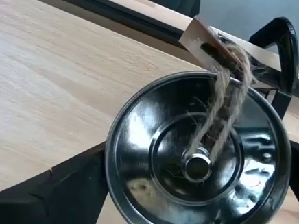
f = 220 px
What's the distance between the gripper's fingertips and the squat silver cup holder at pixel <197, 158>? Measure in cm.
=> 2.3 centimeters
